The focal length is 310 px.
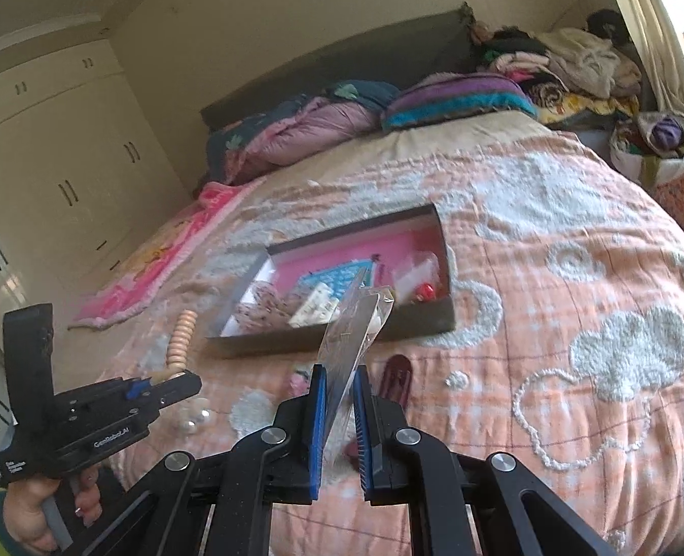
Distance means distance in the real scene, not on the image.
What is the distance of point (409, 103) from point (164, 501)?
134.2cm

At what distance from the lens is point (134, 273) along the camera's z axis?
3.285ft

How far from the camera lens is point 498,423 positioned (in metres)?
0.197

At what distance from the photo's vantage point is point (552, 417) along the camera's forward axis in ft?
0.589

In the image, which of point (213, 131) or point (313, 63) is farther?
point (213, 131)

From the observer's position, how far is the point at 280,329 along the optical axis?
0.328 metres

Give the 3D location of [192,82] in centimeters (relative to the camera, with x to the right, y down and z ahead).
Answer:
(-131.0, -176.3, 213.1)

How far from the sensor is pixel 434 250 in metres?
0.407

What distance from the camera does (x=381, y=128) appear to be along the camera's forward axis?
1.322 metres

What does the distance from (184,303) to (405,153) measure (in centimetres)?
71.8

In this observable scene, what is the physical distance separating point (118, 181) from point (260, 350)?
2.739 m

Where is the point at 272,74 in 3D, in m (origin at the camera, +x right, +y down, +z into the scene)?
(-0.518, -1.545, 1.944)

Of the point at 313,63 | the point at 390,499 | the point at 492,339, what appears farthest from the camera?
the point at 313,63

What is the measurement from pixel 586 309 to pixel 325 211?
21.60 inches

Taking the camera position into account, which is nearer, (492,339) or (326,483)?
(326,483)

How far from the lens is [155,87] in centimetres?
216.5

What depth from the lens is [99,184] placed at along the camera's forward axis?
6.382ft
